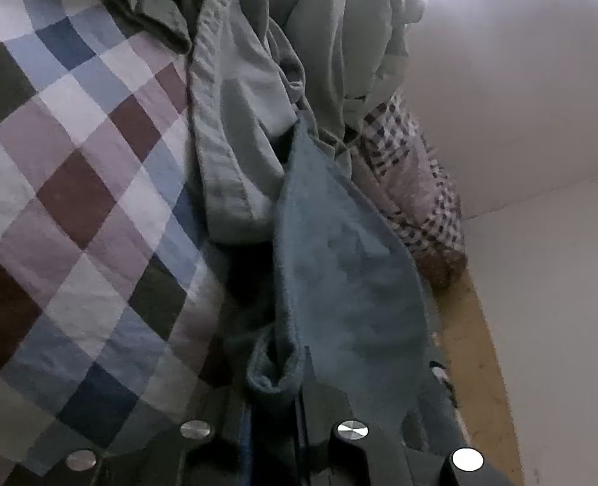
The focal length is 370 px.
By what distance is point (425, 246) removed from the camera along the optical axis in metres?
1.28

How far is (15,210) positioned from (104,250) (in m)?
0.04

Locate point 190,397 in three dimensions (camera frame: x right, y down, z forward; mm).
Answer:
(-45, 65, 142)

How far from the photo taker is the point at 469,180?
1.67 metres

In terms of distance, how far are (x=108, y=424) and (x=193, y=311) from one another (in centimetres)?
6.2

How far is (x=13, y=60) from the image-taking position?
8.5 centimetres

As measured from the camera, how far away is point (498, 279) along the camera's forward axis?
150.9 centimetres

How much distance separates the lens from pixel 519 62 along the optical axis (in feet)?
4.09

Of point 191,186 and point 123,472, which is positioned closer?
point 123,472

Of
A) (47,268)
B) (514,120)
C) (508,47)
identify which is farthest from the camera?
(514,120)

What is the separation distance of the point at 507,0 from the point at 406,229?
1047 mm

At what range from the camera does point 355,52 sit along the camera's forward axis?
0.53 meters

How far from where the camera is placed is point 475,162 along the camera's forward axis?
160.1 centimetres

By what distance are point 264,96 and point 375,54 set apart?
1.222 ft

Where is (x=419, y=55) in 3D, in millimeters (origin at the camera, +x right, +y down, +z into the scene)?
(482, -735, 1275)

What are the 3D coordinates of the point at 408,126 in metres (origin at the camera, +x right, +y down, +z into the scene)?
(0.339, -0.357, 1.069)

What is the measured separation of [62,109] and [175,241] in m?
0.07

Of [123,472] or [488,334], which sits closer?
[123,472]

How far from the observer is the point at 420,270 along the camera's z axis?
1380 mm

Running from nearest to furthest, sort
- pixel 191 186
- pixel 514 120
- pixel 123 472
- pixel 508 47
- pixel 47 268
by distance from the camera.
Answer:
pixel 123 472
pixel 47 268
pixel 191 186
pixel 508 47
pixel 514 120

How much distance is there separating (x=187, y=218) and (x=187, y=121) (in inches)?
2.20

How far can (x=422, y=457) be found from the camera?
71mm

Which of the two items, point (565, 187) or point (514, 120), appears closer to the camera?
point (514, 120)
